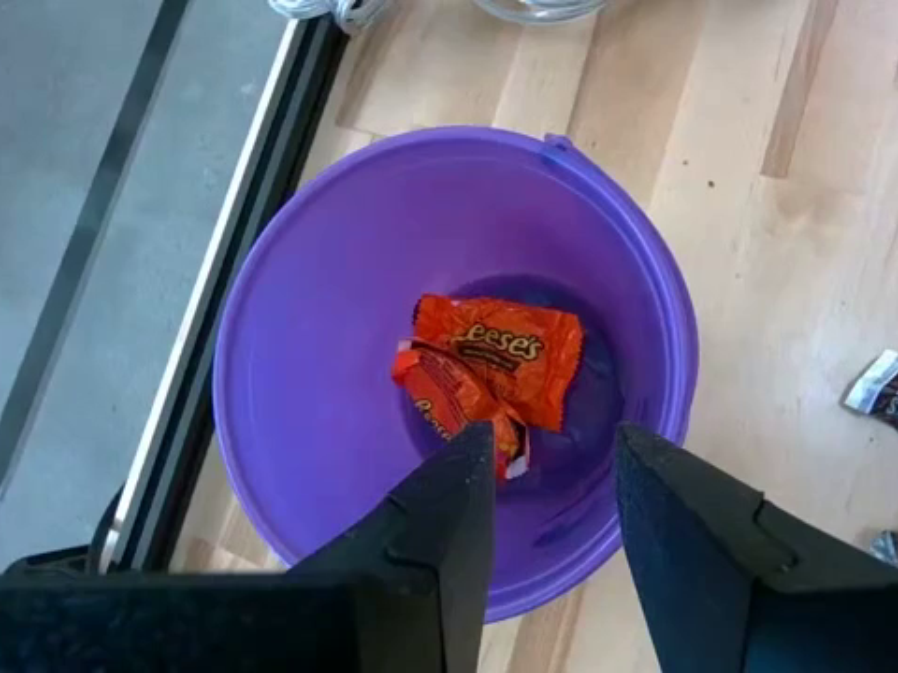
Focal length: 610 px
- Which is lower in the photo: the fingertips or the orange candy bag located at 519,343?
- In the photo, the fingertips appear lower than the orange candy bag located at 519,343.
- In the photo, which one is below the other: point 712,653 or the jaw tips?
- In the photo, point 712,653 is below the jaw tips.
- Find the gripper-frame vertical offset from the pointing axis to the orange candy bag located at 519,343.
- Go 3.5 centimetres down.
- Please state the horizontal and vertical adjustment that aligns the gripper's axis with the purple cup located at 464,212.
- Shift 2.4 centimetres left and 2.3 centimetres up.
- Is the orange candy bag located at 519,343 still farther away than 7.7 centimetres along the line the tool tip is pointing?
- yes
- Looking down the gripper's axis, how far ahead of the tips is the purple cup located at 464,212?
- Around 13.6 centimetres forward.
